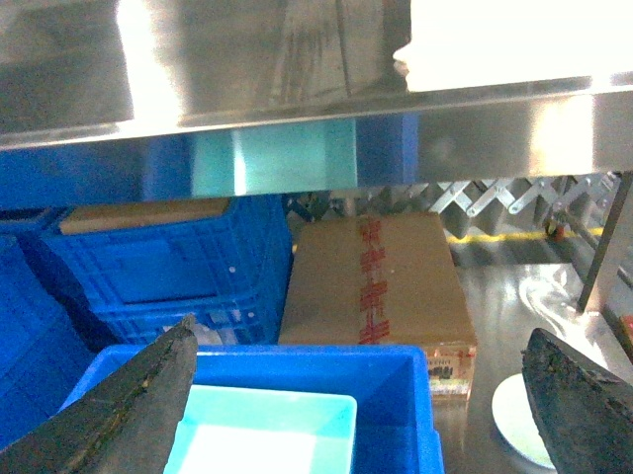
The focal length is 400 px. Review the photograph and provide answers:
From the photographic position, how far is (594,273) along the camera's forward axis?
0.893 metres

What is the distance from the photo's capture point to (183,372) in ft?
0.299

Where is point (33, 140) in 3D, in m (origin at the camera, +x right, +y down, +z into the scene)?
(-0.301, -0.109, 0.409)

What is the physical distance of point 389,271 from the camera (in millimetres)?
902

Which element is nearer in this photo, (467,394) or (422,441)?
(422,441)

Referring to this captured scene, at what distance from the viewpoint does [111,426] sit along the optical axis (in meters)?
0.066

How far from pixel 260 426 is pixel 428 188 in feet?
2.463

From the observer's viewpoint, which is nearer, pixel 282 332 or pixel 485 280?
pixel 282 332

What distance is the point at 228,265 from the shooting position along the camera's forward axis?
2.167 ft

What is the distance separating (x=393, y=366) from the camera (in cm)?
52.5

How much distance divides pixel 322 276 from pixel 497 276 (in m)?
0.511

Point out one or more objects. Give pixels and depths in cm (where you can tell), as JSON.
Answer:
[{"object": "turquoise tub", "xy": [268, 434], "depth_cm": 61.7}, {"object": "metal shelf", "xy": [297, 69]}]

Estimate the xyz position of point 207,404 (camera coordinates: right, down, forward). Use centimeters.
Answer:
(-17.8, 24.5, 60.6)

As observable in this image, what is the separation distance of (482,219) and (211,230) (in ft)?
2.670

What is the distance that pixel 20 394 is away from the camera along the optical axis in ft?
2.126

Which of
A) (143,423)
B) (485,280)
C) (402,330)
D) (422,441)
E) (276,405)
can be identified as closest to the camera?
(143,423)

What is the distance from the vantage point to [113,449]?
0.067m
